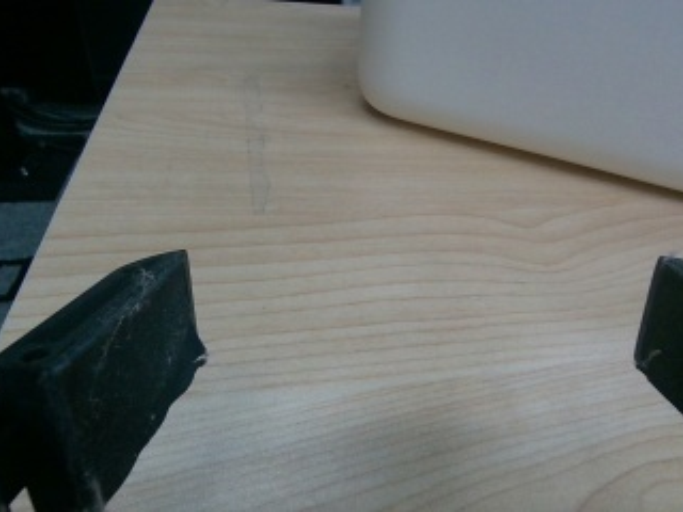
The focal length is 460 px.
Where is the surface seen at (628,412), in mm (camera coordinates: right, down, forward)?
(90, 49, 138)

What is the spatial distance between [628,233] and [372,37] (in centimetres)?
16.0

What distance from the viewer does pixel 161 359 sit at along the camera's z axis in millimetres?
83

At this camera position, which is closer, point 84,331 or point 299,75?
point 84,331

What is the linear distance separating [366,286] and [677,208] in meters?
0.18

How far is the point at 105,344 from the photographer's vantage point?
0.07 metres

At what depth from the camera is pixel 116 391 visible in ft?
0.23

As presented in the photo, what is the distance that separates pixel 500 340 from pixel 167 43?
321 mm

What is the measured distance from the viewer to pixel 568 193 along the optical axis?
0.23 m

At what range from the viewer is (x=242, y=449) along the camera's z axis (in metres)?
0.13

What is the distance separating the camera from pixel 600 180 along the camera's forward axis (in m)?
0.24

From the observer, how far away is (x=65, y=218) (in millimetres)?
193

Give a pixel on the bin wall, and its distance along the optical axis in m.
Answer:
(605, 97), 0.210 m

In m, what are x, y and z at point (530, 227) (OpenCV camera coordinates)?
(0.087, -0.013, 0.208)

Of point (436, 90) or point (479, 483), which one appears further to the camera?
point (436, 90)

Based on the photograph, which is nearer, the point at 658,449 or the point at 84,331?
the point at 84,331

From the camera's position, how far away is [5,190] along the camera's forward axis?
1242 millimetres

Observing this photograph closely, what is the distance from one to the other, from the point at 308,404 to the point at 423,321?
51 millimetres
